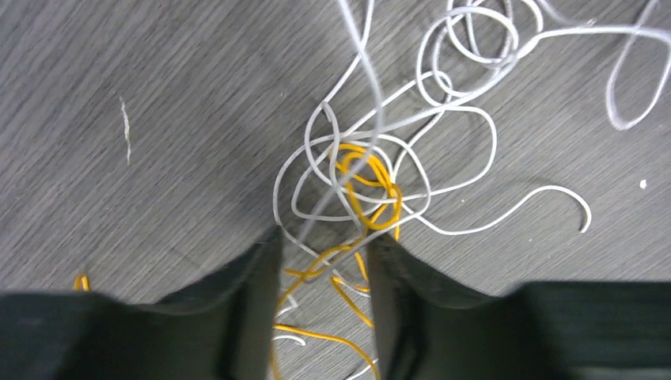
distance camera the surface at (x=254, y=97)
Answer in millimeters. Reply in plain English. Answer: 130 millimeters, roughly.
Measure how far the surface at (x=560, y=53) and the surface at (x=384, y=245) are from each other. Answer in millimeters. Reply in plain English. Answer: 108 millimeters
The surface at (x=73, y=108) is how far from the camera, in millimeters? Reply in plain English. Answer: 124 millimeters, roughly.
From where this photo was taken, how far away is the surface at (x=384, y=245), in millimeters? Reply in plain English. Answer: It's roughly 116 millimeters from the lens.
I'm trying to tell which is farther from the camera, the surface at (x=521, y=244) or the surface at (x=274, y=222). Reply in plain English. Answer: The surface at (x=521, y=244) is the more distant one.
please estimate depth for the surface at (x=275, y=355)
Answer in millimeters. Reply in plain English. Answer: The camera is 191 millimeters from the surface at (x=275, y=355).
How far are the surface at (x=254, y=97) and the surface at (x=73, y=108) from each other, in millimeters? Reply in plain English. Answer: My estimate is 65 millimeters.
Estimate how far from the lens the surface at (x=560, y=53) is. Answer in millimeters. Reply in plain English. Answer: I'd estimate 137 millimeters.
